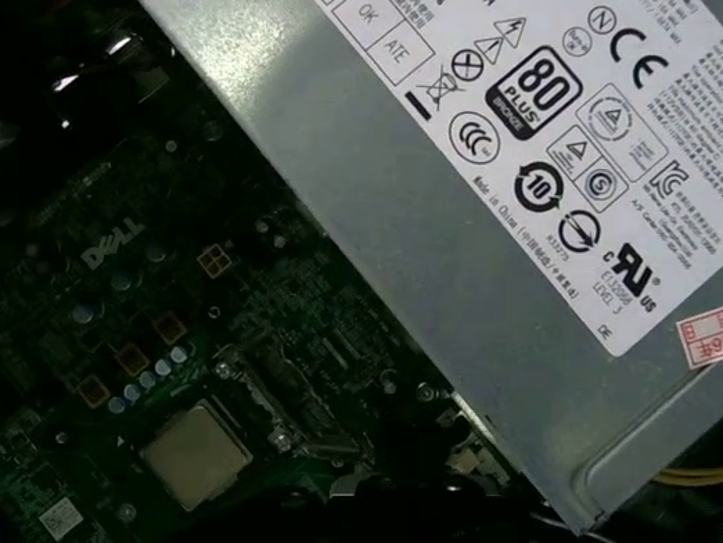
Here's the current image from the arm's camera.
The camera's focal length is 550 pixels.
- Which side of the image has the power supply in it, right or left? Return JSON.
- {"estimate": "right"}
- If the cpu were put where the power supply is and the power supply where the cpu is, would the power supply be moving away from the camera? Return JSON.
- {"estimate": "yes"}
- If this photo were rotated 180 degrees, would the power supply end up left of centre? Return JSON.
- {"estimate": "yes"}
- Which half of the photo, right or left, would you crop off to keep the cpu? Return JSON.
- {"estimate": "right"}
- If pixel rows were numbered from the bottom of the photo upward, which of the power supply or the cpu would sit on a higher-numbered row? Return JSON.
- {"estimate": "the power supply"}
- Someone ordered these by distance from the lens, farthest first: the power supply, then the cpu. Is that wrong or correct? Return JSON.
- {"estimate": "wrong"}
